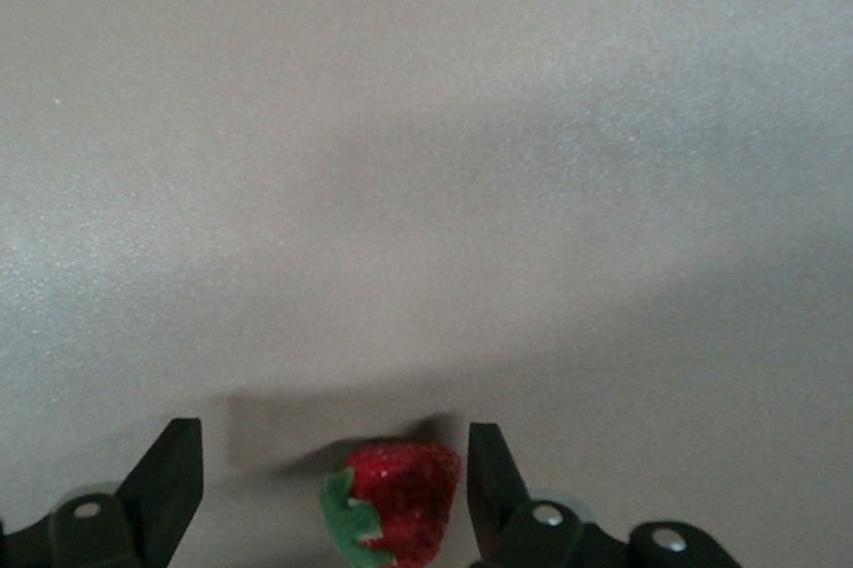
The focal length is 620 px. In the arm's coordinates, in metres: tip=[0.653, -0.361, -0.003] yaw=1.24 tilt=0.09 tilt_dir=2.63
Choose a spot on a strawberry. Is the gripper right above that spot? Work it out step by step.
Strawberry: at (387, 506)
Where the gripper would land: (334, 469)
Gap right in the image ≈ 0.014 m
Gap up in the image ≈ -0.001 m
Image right, in the arm's axes = (cos(yaw), sin(yaw)) = (cos(1.24), sin(1.24)) = (0.325, 0.946)
Image up, in the arm's axes = (-sin(yaw), cos(yaw)) = (-0.946, 0.325)
Move = gap right × image right + gap up × image up = 0.014 × (0.325, 0.946) + (-0.001) × (-0.946, 0.325) = (0.005, 0.013) m
Target = tip + move = (0.653, -0.361) + (0.005, 0.013) = (0.658, -0.348) m
Distance to move = √(0.005² + 0.013²) = 0.014 m
Lined up (within 0.02 m)? 0.014 < 0.02, so yes
